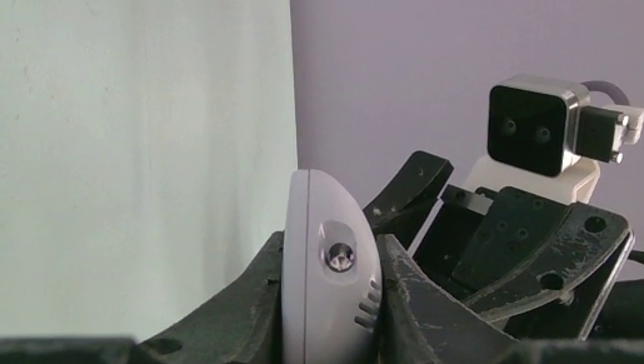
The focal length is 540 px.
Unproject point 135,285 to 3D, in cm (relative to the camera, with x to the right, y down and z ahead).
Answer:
(-13.7, 7.7, 40.2)

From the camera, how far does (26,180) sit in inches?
12.01

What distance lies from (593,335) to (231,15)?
507mm

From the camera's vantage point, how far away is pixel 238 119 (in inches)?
24.28

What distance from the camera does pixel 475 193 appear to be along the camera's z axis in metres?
0.275

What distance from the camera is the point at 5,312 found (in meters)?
0.285

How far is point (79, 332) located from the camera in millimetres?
339

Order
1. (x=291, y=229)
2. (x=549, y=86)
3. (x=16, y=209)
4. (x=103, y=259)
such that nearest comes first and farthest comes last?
(x=291, y=229) → (x=549, y=86) → (x=16, y=209) → (x=103, y=259)

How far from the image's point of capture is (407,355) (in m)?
0.080

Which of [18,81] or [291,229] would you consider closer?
[291,229]

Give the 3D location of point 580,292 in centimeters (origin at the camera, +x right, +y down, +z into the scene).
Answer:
(10.1, 4.3, 20.4)

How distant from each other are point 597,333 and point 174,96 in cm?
37.4

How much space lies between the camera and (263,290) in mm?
104

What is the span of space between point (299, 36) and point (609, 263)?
761 mm

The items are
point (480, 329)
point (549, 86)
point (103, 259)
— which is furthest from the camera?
point (103, 259)

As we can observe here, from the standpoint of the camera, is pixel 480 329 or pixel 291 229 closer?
pixel 480 329

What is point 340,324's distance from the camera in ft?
0.337

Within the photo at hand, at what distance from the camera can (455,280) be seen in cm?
24.0

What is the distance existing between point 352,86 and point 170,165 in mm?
470

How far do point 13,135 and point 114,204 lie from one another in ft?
0.320

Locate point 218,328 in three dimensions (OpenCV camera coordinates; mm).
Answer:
(-16, 23, 85)

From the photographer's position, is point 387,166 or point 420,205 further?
point 387,166

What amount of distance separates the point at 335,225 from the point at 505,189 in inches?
6.48
